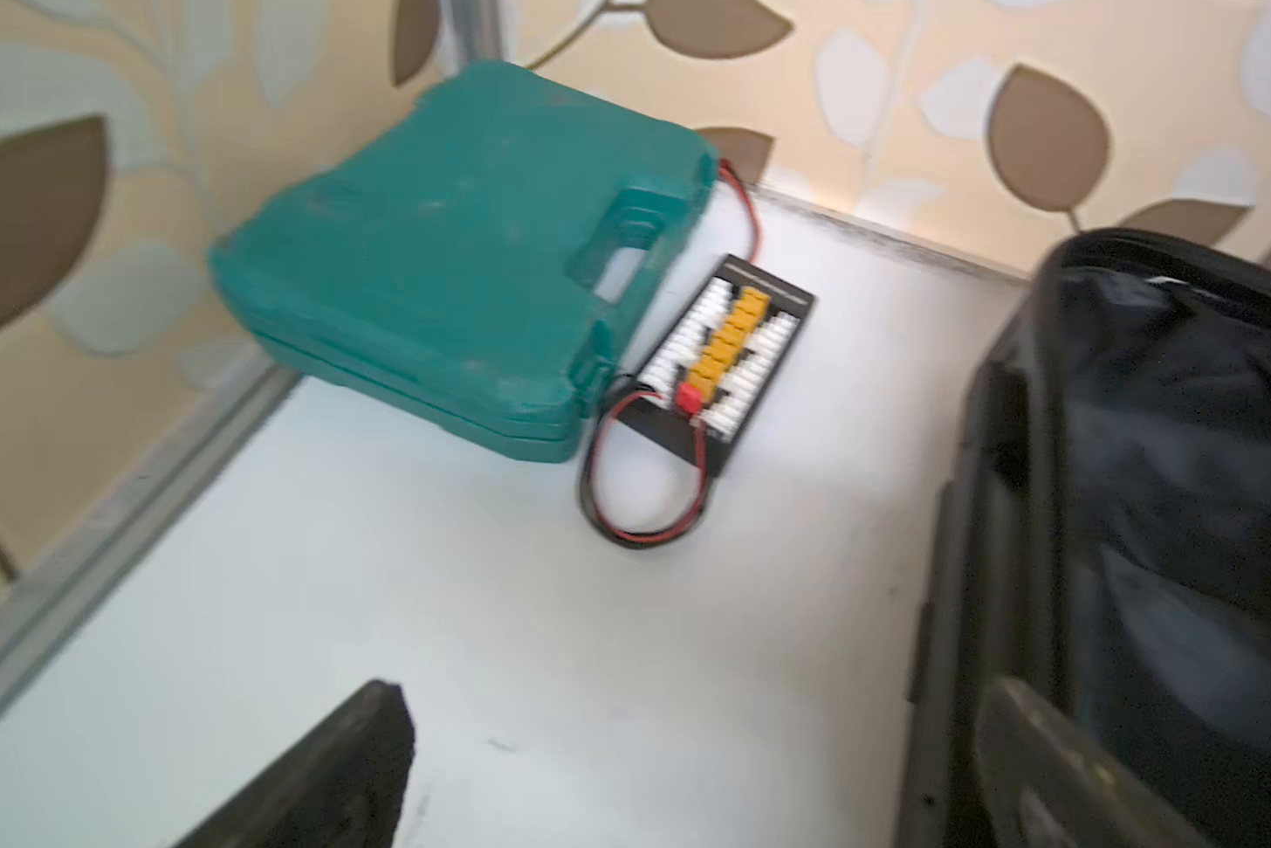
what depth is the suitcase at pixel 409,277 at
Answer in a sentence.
The suitcase at pixel 409,277 appears at a camera distance of 0.277m.
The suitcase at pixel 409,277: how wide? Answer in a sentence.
For the suitcase at pixel 409,277, the width is 0.182m.
